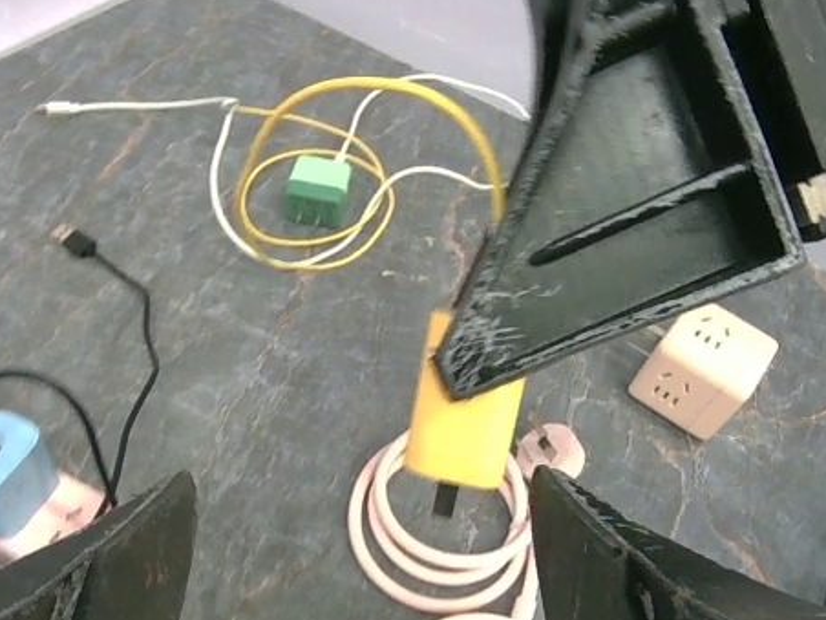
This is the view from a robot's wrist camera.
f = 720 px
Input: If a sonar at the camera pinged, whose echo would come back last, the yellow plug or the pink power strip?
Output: the pink power strip
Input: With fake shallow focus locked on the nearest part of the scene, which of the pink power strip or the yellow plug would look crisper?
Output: the yellow plug
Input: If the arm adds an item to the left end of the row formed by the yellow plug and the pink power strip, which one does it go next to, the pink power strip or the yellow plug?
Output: the pink power strip
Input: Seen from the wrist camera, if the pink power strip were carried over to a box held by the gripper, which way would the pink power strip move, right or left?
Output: right
